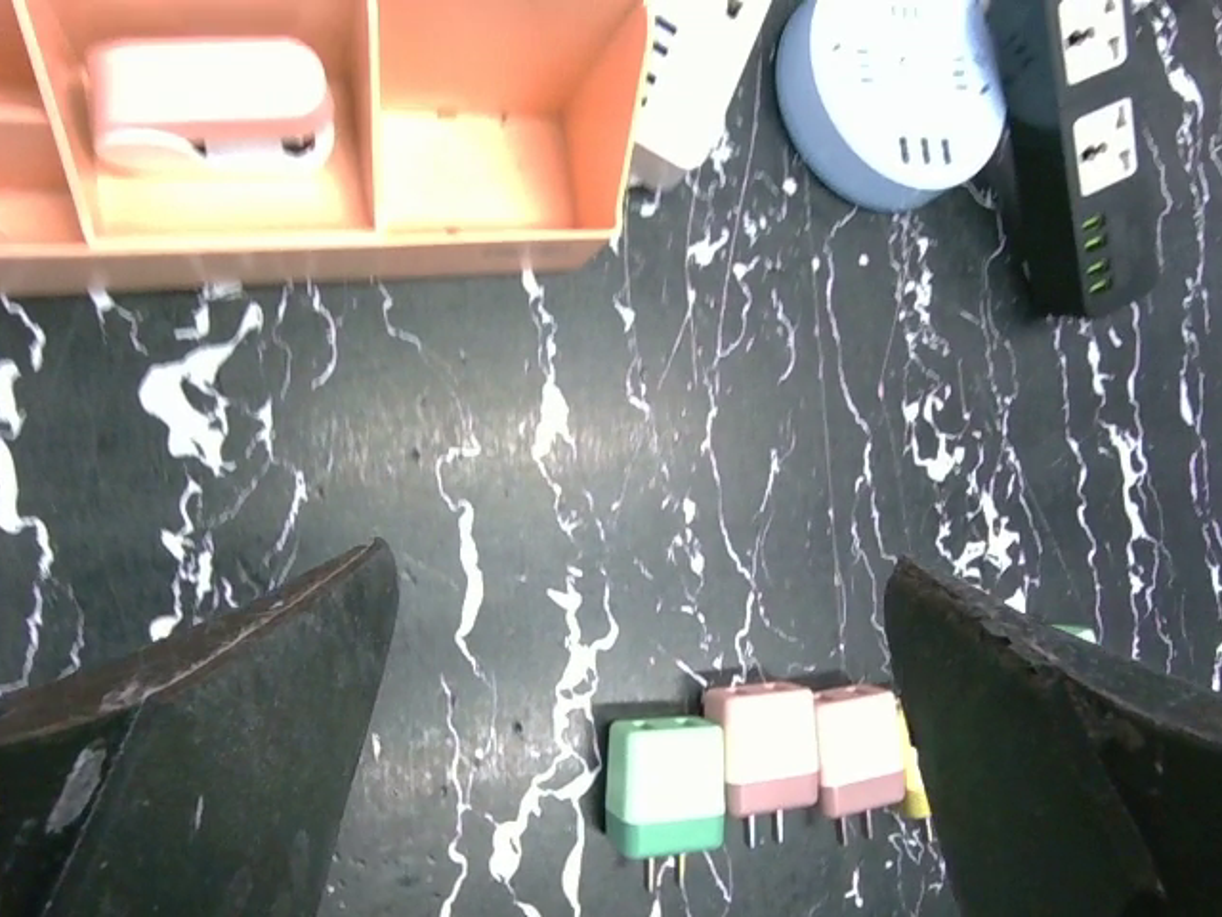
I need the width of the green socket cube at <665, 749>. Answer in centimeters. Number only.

4.4

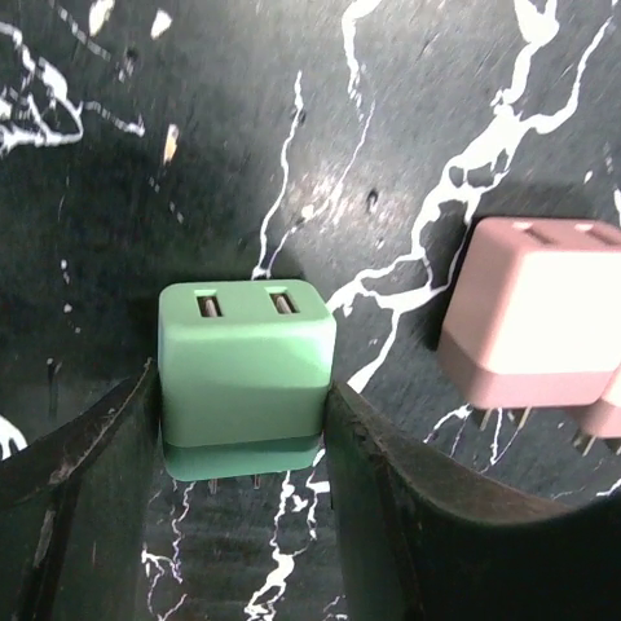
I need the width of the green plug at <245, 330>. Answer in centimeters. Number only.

4.1

